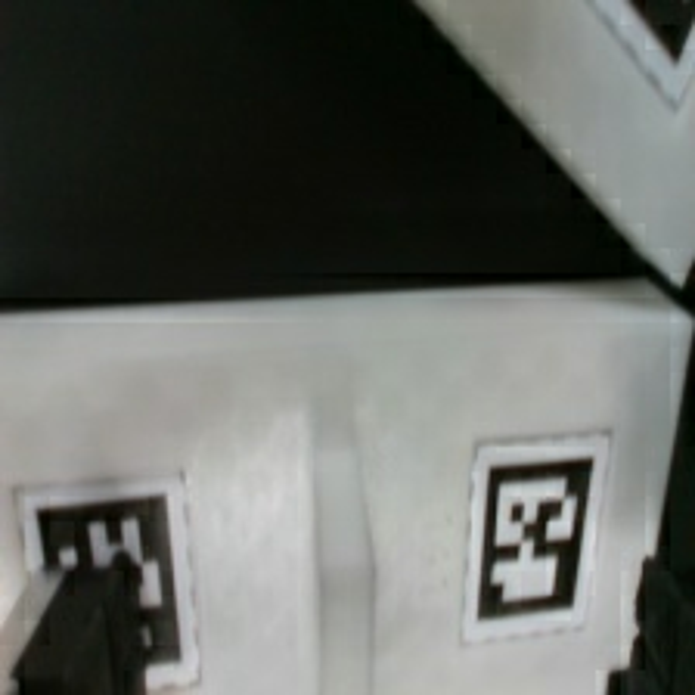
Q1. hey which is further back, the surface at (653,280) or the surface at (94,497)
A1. the surface at (653,280)

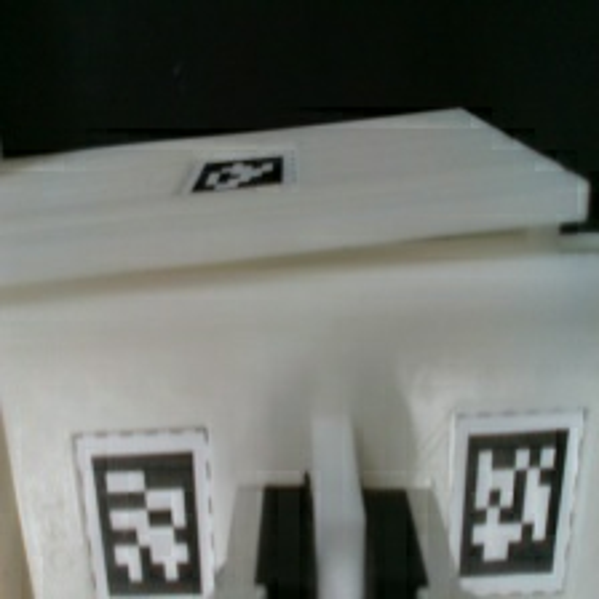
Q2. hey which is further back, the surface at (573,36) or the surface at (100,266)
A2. the surface at (573,36)

